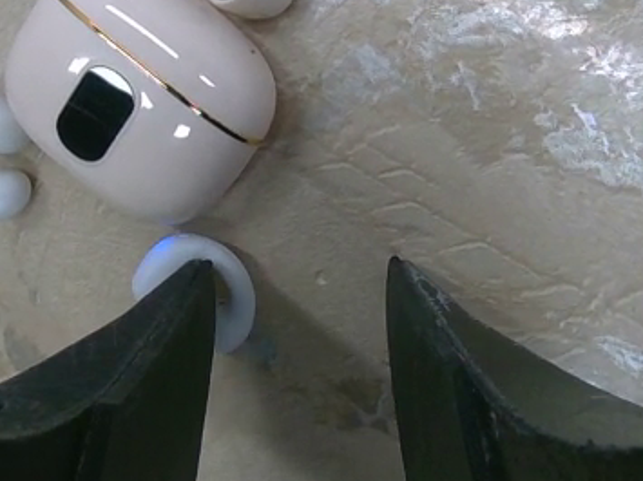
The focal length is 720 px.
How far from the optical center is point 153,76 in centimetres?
13.0

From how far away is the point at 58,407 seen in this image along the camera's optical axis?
74 millimetres

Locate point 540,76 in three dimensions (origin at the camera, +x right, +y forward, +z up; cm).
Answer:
(4.3, 14.0, 3.3)

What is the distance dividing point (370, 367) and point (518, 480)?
0.100m

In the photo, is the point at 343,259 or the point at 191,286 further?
the point at 343,259

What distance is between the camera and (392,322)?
0.460ft

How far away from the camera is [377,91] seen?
0.480 ft

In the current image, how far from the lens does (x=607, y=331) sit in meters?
0.148

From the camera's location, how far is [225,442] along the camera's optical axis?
16.9 cm

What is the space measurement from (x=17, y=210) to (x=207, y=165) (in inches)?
2.12

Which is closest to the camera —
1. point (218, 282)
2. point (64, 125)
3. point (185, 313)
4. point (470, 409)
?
point (470, 409)

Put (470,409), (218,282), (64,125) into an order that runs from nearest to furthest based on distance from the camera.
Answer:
(470,409) < (64,125) < (218,282)

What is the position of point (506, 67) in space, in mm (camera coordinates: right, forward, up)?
(37, 141, 35)

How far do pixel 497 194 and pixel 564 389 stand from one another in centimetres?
7.0

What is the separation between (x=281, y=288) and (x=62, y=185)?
0.057m

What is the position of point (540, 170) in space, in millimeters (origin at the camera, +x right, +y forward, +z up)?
(44, 144, 14)

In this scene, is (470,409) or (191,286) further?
(191,286)

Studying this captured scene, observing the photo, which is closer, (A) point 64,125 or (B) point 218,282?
(A) point 64,125

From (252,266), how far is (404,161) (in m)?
0.041

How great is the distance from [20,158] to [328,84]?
75 mm

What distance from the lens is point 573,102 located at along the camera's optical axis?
14.0 cm

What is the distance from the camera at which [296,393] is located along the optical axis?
6.43 inches

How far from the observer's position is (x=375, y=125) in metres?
0.148
